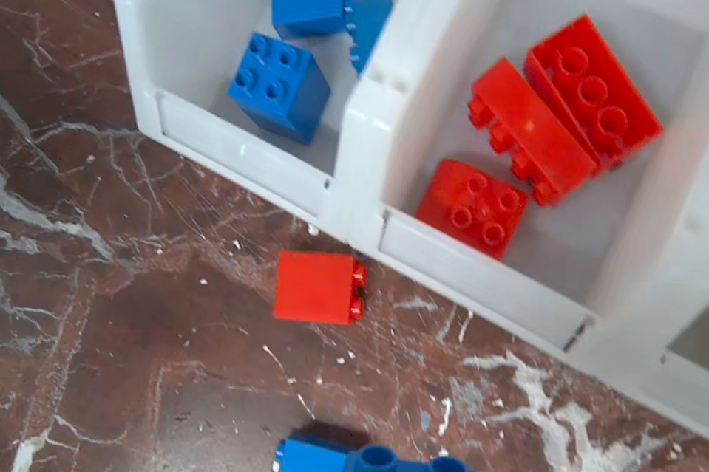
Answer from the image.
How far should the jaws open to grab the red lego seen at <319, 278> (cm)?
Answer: Around 4.0 centimetres, I'd say.
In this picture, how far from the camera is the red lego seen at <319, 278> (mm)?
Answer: Roughly 246 millimetres.
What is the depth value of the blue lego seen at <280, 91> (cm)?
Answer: Looks like 23.1 centimetres.
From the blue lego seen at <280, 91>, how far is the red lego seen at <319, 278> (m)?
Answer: I'd say 0.085 metres.
